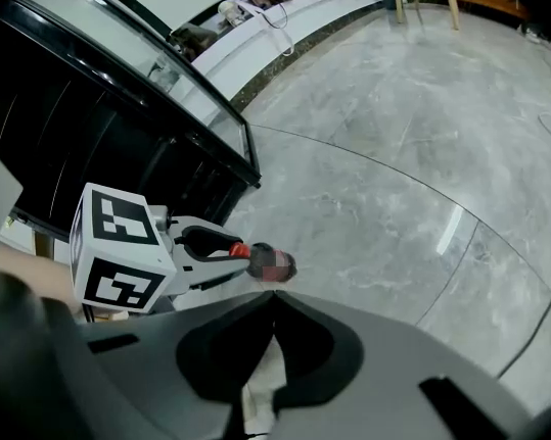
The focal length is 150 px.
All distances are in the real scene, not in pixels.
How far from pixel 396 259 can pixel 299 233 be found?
212mm

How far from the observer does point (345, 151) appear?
36.4cm

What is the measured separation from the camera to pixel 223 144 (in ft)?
1.099

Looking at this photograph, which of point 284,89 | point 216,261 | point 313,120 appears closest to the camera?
point 216,261

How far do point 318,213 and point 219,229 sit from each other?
0.227 metres

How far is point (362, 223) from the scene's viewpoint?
293 mm

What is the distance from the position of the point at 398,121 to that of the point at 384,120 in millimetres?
36

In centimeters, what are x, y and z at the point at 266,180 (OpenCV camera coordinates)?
(-2.9, -12.8, 48.3)

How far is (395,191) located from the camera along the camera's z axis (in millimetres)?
272

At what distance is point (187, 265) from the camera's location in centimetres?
15.1

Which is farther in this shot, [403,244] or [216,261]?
[403,244]

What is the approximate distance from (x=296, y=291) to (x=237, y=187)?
352 mm

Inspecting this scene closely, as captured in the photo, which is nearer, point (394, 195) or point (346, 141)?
point (394, 195)

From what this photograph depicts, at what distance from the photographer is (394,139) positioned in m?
0.298

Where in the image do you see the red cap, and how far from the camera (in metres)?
[240, 251], 0.221 metres

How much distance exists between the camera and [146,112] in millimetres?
219

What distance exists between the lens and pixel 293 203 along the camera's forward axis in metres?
0.398

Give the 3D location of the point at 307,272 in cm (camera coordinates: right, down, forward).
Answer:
(6.9, 11.3, 32.2)
